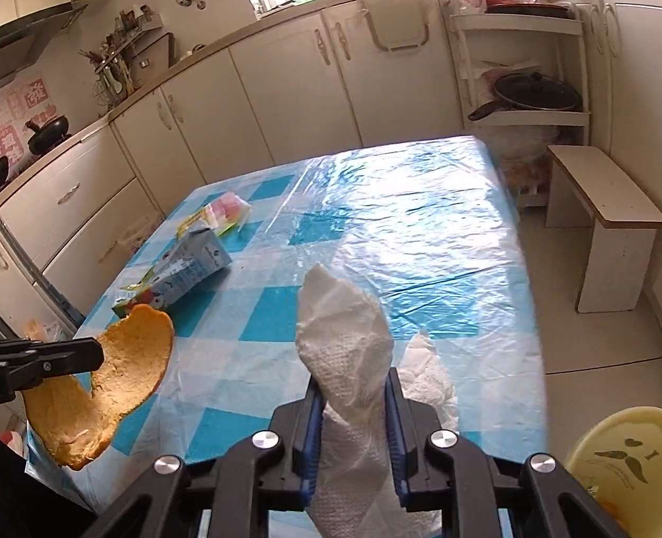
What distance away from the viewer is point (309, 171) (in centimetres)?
44.2

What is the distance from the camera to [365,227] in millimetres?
288

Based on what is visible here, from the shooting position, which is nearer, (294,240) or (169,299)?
(169,299)

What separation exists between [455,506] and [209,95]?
4.514ft

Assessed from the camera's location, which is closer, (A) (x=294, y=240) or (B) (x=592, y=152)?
(A) (x=294, y=240)

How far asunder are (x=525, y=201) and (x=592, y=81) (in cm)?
44.2

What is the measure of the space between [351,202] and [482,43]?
878 millimetres

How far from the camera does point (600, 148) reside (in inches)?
24.03

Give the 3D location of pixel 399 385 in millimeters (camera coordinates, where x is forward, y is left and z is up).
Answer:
(99, -22, -38)

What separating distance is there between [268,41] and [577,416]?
53.27 inches

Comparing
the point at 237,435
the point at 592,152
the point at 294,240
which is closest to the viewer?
the point at 237,435

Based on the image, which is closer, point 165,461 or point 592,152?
point 165,461

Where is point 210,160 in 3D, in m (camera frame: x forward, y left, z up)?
(1.291, 0.527, 0.478)

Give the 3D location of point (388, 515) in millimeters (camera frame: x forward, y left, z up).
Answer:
(83, -18, -81)

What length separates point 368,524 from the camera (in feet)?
0.27

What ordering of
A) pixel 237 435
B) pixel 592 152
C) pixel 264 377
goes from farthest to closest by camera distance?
pixel 592 152, pixel 264 377, pixel 237 435

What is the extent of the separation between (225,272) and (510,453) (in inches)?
11.13

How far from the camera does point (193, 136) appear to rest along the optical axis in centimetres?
121.8

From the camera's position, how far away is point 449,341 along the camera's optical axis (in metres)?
0.17

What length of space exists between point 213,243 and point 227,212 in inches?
4.59

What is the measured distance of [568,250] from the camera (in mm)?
715

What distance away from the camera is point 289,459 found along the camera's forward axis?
6.8cm

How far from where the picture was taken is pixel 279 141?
117.8 cm
